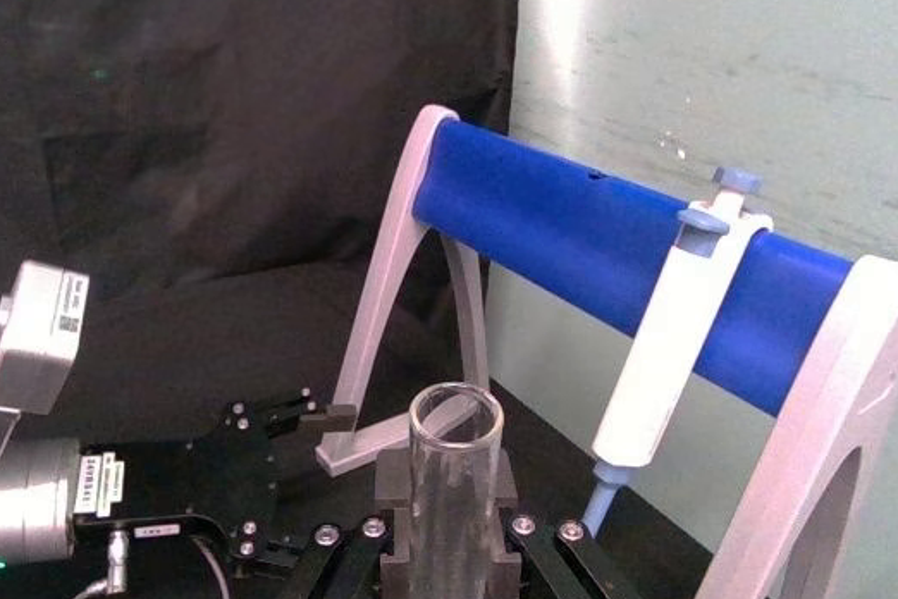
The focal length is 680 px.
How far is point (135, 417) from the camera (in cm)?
58.3
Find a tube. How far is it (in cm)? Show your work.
Location: (455, 417)
Endpoints: (411, 494), (492, 495)
Span in pixels = sqrt((492 - 411)^2 + (495 - 494)^2) = 81 px
True span: about 1.6 cm
Depth = focal length * true span / span in pixels = 680 * 1.6 / 81 = 13.4 cm
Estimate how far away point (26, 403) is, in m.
0.25
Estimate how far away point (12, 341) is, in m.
0.23
